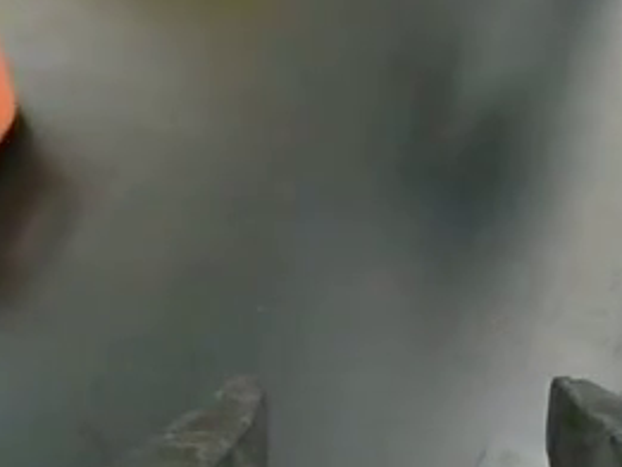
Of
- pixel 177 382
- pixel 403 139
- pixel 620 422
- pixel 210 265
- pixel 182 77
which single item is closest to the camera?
pixel 620 422

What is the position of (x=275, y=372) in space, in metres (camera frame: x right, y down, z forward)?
(-0.013, 0.052, 0.286)

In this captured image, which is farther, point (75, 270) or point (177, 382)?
point (75, 270)

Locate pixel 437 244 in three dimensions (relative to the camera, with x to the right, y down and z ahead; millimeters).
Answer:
(51, 4, 308)

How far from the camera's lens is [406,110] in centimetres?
34.1

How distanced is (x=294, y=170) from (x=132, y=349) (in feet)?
0.33

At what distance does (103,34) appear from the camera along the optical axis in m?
0.38

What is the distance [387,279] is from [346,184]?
4.7 centimetres

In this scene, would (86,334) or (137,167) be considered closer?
(86,334)

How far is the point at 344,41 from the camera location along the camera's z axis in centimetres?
36.3

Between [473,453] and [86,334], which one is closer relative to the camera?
[473,453]

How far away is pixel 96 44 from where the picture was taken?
1.221 feet

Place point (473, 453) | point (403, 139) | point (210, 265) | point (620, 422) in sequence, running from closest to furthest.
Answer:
1. point (620, 422)
2. point (473, 453)
3. point (210, 265)
4. point (403, 139)

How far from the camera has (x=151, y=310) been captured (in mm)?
302

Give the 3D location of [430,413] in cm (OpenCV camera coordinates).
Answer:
(4.3, 6.5, 27.5)

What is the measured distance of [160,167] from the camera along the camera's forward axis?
1.099 feet

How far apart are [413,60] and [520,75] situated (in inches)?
1.91

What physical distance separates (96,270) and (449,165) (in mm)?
151

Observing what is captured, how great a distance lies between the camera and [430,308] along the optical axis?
295mm

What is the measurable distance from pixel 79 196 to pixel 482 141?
0.17 meters

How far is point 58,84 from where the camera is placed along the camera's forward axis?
361mm

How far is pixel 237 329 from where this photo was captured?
29.6 cm
